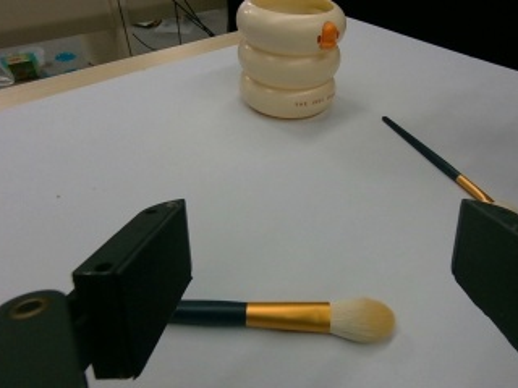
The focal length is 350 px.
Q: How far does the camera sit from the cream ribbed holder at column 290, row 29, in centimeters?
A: 29.6 cm.
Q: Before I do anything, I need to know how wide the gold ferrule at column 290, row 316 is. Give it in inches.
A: 0.5 in.
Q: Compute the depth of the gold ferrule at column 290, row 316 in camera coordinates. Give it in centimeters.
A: 19.2 cm.
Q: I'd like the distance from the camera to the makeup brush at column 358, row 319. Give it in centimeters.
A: 19.1 cm.
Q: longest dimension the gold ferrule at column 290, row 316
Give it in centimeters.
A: 4.5 cm.
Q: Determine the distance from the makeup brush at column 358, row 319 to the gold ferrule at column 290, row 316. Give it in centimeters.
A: 3.7 cm.
